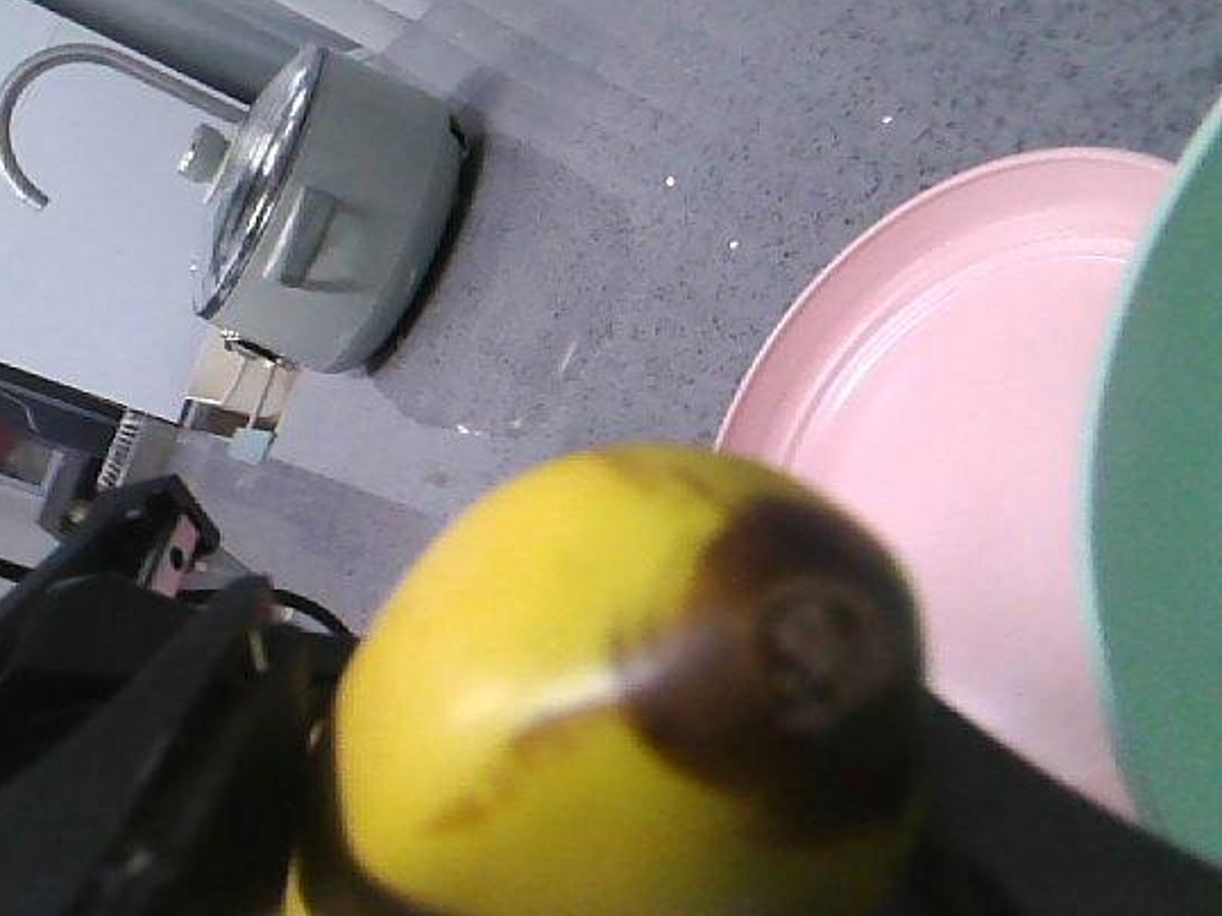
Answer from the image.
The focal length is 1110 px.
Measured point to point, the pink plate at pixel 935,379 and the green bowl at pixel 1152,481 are 0.174 m apart.
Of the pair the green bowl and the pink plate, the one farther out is the pink plate.
